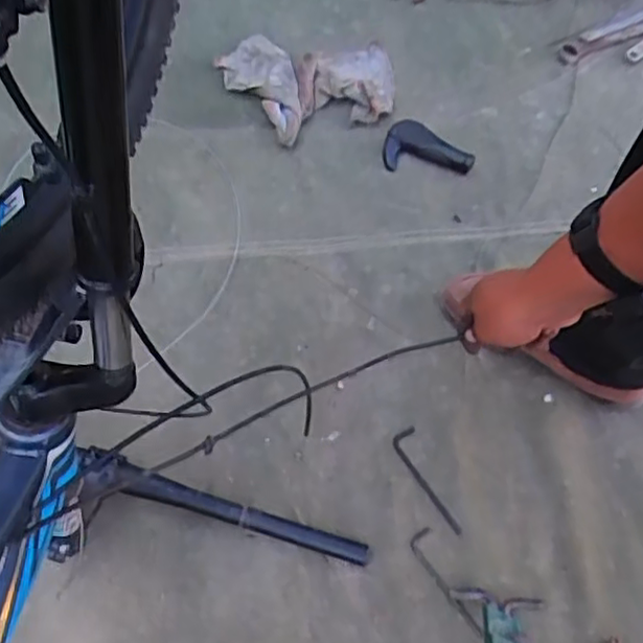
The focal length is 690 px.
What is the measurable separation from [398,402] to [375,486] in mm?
102

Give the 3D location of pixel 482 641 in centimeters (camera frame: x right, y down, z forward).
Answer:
(15.8, 31.4, 68.0)

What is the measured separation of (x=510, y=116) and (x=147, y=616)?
30.79 inches

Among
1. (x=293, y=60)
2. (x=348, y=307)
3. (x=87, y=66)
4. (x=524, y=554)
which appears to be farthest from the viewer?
(x=293, y=60)

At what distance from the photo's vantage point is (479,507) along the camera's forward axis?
2.433 feet

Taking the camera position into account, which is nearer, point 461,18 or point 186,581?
point 186,581

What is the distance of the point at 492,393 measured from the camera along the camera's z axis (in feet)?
2.62

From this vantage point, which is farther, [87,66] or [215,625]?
[215,625]

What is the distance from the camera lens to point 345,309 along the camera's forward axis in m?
0.86

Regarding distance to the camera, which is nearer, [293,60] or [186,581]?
[186,581]

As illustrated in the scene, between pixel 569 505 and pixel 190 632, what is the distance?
0.41 m

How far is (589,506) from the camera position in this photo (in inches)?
29.32

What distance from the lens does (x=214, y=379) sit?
77.6 cm

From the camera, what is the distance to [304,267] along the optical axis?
2.924ft

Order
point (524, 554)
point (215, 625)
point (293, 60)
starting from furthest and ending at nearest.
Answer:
point (293, 60) > point (524, 554) > point (215, 625)

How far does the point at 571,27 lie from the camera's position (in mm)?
1055

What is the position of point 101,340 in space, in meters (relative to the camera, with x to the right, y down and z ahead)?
(-0.145, 0.012, 0.458)

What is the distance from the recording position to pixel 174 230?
34.71 inches

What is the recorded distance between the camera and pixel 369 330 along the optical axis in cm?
83.6

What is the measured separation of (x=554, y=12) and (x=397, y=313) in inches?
22.62

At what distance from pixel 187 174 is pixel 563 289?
1.915ft

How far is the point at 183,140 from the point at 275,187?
15.7cm

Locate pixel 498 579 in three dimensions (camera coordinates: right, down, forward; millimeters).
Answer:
(180, 263, 707)
